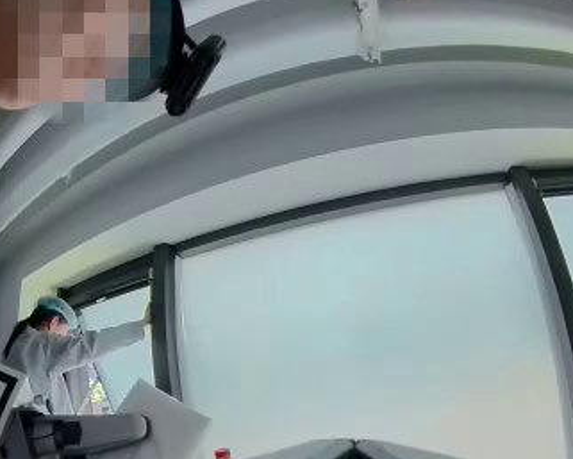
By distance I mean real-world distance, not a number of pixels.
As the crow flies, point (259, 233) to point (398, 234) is 60.6 cm.
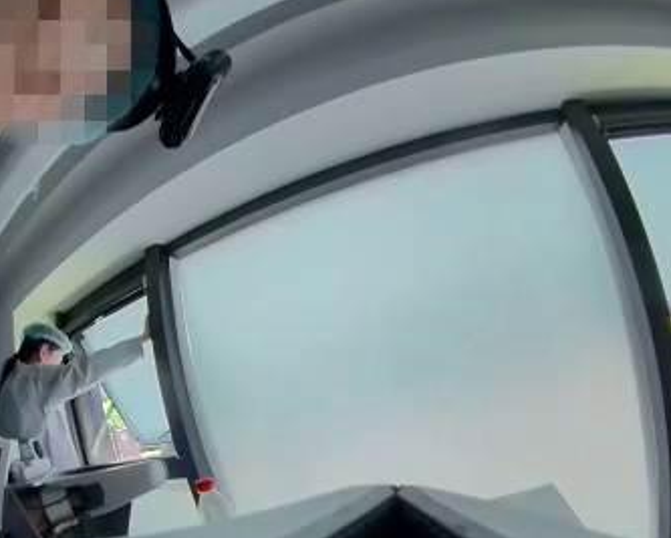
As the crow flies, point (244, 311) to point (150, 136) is 69.5 cm.
